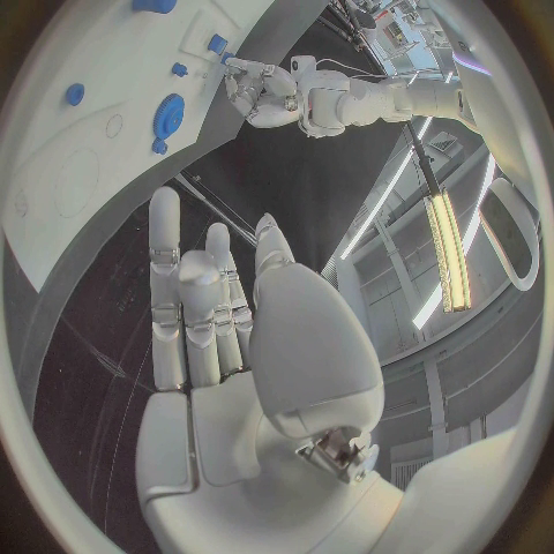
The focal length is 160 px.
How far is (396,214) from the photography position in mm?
2408

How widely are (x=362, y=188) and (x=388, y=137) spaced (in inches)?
20.24

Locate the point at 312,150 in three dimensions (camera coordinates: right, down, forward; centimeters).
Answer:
(29.7, -74.0, 98.2)

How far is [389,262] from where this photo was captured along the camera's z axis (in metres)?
2.345

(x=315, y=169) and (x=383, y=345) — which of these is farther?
(x=383, y=345)

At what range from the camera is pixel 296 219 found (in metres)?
1.208

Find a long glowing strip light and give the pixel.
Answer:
(443,247)

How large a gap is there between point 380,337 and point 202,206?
272.7 cm

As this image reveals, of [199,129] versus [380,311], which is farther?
[380,311]

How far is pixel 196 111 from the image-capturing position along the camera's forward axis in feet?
0.729

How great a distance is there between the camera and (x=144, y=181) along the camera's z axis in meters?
0.203

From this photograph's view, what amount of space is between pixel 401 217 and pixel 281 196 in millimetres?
2718

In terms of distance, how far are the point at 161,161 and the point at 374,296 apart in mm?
3016

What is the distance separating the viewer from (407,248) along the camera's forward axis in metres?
2.151

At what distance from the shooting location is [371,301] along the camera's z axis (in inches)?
95.23

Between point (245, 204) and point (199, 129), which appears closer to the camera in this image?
point (199, 129)

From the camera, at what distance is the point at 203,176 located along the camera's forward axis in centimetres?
91.7

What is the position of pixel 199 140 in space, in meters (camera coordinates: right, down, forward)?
(-0.189, -0.283, 0.320)
